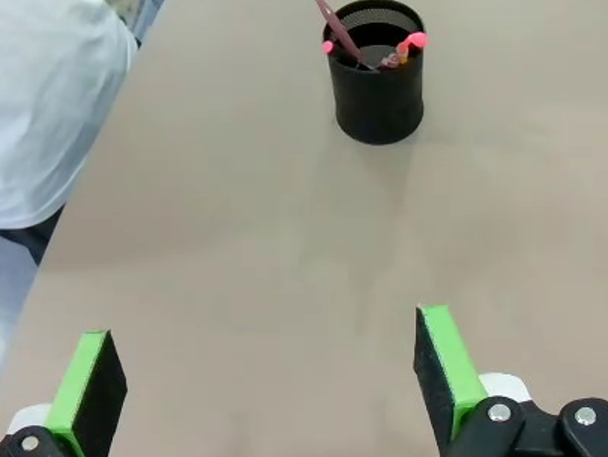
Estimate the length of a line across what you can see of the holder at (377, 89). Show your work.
Actual span ≈ 7.3 cm
Opposite edges: (331, 71), (422, 71)
Span in the image = 422 - 331 = 91 px
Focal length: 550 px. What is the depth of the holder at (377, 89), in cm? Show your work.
Distance = focal length · actual span / span in the image = 550 · 7.3 / 91 = 44.1 cm
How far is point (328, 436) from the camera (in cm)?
37.0
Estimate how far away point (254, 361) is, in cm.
41.0
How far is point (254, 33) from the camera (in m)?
0.584
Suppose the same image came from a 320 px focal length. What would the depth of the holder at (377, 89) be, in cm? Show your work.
Distance = focal length · actual span / span in the image = 320 · 7.3 / 91 = 25.7 cm
